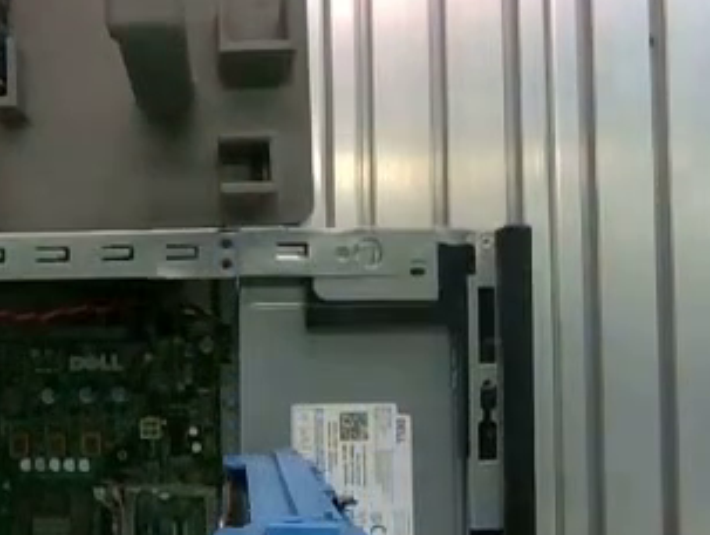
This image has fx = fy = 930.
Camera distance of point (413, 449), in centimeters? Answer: 33.4cm
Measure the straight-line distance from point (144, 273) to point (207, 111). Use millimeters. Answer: 196mm
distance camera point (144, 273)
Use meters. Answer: 0.314m
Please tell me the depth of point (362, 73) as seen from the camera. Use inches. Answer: 20.2in
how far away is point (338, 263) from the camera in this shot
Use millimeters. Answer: 324mm
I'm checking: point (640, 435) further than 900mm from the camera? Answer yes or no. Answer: no
